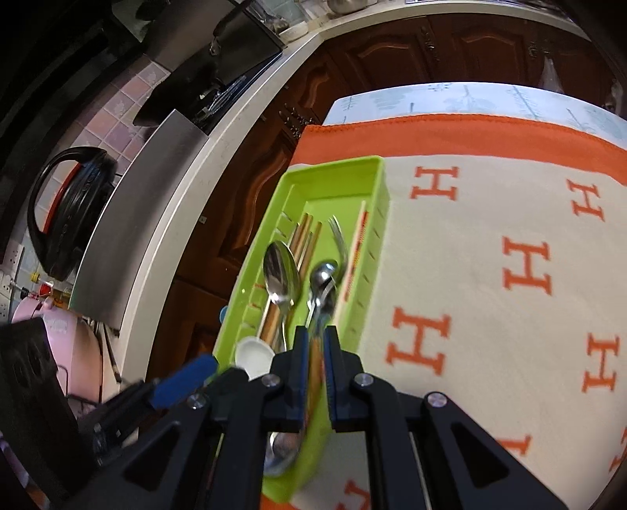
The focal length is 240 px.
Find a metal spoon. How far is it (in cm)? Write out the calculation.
Location: (281, 278)
Opposite edges: (269, 298), (300, 291)
Size in pixels = √((300 − 269)² + (298 − 291)²) = 32 px
Real size ≈ 3.0 cm
Depth = focal length × real size / size in pixels = 240 × 3.0 / 32 = 22.5 cm
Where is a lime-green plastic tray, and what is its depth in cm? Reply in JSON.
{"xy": [325, 190], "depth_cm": 25.5}
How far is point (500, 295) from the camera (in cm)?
13.9
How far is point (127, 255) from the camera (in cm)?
26.6
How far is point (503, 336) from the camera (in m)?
0.128
